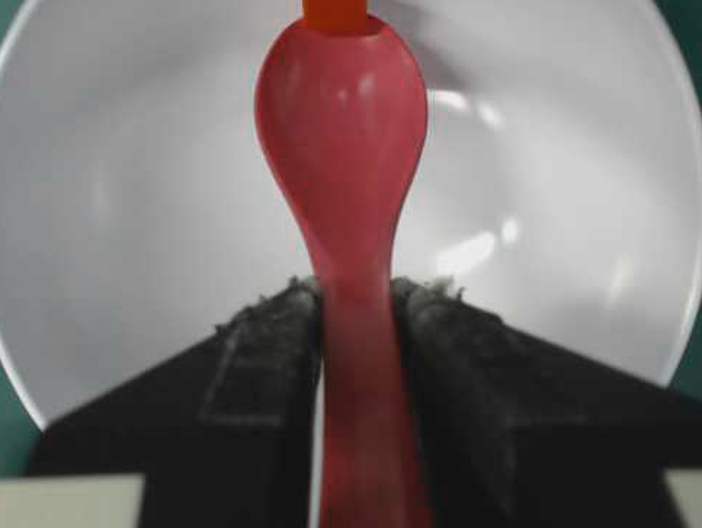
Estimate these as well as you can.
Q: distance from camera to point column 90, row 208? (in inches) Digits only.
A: 8.9
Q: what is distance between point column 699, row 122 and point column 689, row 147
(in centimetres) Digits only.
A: 0.5
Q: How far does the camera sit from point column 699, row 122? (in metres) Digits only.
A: 0.190
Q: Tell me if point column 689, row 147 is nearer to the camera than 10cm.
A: Nope.
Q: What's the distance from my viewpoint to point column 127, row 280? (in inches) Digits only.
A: 9.2
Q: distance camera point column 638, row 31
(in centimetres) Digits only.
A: 19.3
